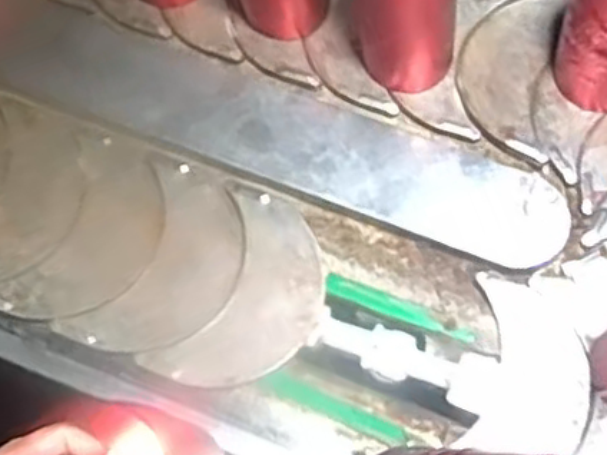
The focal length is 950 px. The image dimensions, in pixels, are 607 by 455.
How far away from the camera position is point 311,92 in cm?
85.3

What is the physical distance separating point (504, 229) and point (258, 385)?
0.794 feet

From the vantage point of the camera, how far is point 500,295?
764 mm

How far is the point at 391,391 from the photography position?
0.76m

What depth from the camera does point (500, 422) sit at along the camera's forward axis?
0.72m

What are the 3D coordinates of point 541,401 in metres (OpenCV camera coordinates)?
(0.188, 0.137, 0.727)

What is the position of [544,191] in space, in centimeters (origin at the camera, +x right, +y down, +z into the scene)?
(20.7, -3.1, 79.5)

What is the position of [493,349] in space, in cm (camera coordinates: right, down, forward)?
(15.4, 9.9, 75.0)

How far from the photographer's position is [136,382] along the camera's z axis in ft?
2.51

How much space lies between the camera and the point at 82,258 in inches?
32.36

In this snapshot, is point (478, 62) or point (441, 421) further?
point (478, 62)

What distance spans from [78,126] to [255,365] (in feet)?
0.92

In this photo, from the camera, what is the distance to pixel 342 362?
772 millimetres

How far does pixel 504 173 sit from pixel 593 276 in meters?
0.12

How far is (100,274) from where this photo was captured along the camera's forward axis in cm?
81.0

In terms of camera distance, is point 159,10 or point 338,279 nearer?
point 338,279

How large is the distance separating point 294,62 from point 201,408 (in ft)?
1.06

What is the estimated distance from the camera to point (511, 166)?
31.71 inches

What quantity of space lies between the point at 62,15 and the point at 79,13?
1.6 cm

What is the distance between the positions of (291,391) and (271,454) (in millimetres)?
53
